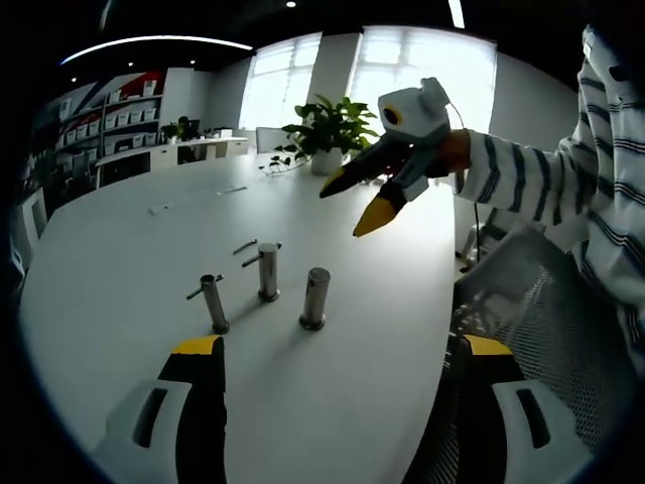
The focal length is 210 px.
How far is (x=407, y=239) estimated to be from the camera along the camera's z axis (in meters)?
0.44

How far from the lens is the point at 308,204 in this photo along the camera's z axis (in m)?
0.52

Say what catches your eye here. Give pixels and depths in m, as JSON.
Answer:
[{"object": "potted plant", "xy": [328, 132], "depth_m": 0.778}]

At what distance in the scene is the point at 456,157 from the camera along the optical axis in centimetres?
22.0

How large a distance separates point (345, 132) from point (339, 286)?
2.482 feet

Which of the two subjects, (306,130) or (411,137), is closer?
(411,137)

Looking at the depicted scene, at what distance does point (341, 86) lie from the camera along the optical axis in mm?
2207

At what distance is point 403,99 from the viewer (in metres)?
0.18

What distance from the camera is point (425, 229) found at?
0.52 meters

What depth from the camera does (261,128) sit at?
147.4 centimetres

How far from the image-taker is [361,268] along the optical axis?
31.6 centimetres

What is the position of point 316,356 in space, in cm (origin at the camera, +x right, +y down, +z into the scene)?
(-1.7, 10.5, 17.7)

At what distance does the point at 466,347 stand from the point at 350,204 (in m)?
0.53

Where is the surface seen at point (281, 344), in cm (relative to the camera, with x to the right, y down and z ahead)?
(-5.1, 9.5, 18.1)

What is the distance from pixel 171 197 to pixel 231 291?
0.43 m

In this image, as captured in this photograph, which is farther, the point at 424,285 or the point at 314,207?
the point at 314,207

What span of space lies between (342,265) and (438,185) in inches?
57.75

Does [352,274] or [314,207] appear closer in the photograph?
[352,274]
